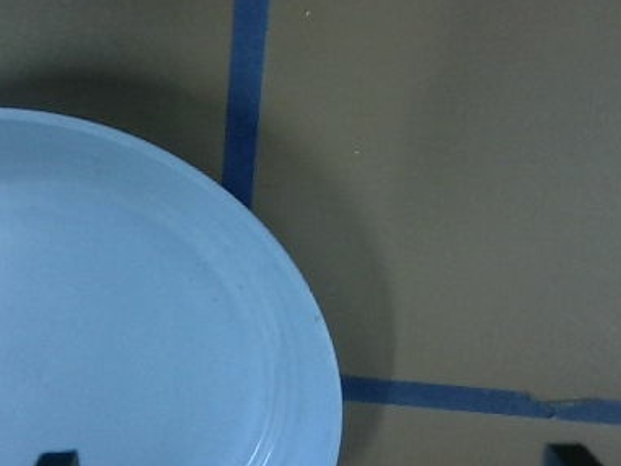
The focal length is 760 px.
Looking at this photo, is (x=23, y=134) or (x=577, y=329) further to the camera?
(x=577, y=329)

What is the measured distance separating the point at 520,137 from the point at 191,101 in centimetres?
10.0

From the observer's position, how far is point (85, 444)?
0.26 meters

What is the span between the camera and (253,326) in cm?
24.6

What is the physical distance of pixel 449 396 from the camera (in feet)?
0.88

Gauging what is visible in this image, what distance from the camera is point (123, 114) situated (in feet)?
0.74

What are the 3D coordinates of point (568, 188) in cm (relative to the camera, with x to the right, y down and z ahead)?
(7.9, -1.4, 24.0)

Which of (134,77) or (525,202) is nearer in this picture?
(134,77)

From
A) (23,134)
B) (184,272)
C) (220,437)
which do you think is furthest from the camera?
(220,437)

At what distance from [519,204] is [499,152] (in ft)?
0.06

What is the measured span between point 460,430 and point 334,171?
0.10 meters

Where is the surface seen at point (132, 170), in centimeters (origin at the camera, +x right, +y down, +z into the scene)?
(-5.1, -1.8, 21.5)

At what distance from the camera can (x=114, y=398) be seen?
25.8 cm

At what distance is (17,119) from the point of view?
20.0 cm

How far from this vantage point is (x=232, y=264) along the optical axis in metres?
0.23

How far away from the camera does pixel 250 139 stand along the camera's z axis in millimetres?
230

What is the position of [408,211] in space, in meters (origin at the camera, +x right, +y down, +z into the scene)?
(0.030, -0.007, 0.241)

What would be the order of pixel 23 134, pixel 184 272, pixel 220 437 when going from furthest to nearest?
pixel 220 437
pixel 184 272
pixel 23 134

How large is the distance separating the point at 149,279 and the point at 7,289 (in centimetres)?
4.7

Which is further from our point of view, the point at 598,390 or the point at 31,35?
the point at 598,390

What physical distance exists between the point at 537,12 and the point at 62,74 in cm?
14.0

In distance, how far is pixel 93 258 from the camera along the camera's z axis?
238 mm

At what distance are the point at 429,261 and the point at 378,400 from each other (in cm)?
5.4
